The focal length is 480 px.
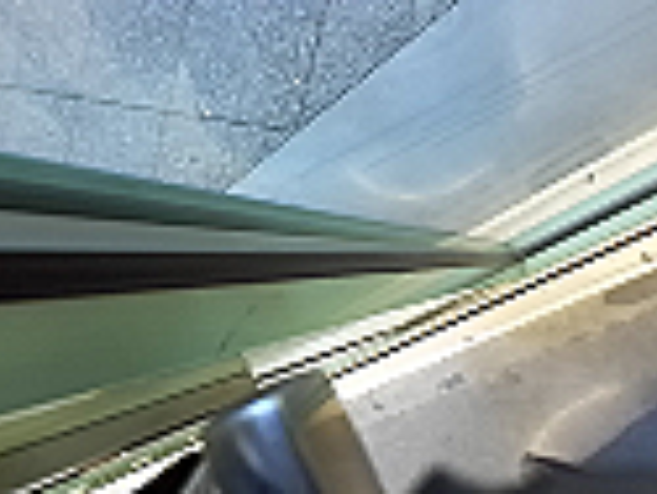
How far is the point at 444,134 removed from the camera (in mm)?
1002

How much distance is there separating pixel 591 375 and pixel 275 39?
0.96 metres

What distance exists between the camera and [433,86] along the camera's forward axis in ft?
3.33

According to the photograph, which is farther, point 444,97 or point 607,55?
point 444,97

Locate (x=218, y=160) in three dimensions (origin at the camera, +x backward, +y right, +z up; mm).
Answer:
(-1229, -289, 227)

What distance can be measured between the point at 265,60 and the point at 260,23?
0.08 meters

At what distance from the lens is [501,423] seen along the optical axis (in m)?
1.00

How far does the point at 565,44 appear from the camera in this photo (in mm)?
889

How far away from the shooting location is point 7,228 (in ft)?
0.43

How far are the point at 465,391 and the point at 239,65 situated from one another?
2.968ft

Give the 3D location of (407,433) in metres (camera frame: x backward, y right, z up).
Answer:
(-1.101, 0.179, -0.429)

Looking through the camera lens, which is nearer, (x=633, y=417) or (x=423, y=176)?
(x=633, y=417)

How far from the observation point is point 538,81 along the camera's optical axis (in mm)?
907

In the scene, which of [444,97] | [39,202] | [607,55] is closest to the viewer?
[39,202]

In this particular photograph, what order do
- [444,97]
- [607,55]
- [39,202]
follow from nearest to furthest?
[39,202] < [607,55] < [444,97]

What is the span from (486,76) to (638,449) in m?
0.72

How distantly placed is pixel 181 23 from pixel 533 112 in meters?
0.82

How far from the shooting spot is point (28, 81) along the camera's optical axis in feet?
4.22

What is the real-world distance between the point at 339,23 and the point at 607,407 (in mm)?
940

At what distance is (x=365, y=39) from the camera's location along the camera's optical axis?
40.77 inches

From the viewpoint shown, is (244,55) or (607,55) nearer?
(607,55)

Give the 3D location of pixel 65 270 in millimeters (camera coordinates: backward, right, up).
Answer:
(-142, -81, -7)

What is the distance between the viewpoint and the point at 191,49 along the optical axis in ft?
3.73
